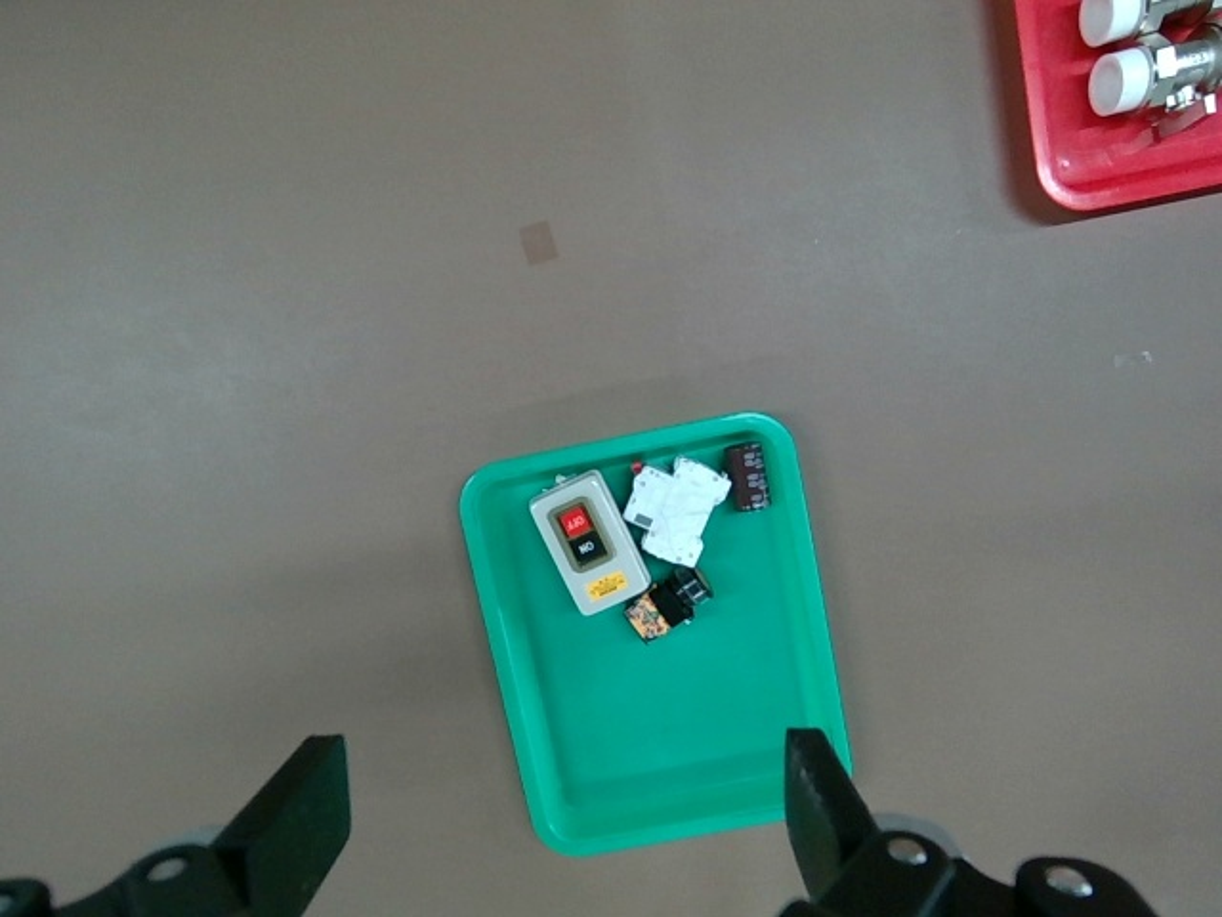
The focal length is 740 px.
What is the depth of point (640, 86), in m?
0.559
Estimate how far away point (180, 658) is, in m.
0.622
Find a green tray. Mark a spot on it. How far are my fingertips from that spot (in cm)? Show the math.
Where the fingertips would meet: pixel (570, 746), depth ≈ 16.4 cm
Green tray: pixel (646, 744), depth ≈ 62.2 cm
Ahead = object depth - fingertip depth = 62.2 - 16.4 = 45.8 cm
Right of the fingertips ≈ 3.5 cm
Down from the fingertips ≈ 17.1 cm
Distance = sqrt(ahead^2 + right^2 + down^2) = sqrt(45.8^2 + 3.5^2 + 17.1^2) = 49.0 cm
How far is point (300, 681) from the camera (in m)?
0.623
